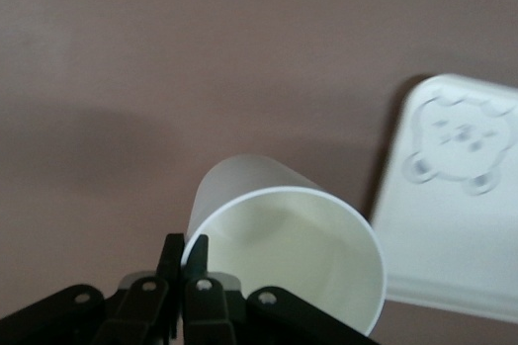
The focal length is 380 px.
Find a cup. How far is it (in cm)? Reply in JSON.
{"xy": [287, 250], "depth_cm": 20.6}
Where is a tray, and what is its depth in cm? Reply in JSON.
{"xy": [453, 210], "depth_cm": 36.9}
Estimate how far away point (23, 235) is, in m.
0.36
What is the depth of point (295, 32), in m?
0.34
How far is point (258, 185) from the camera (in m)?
0.15
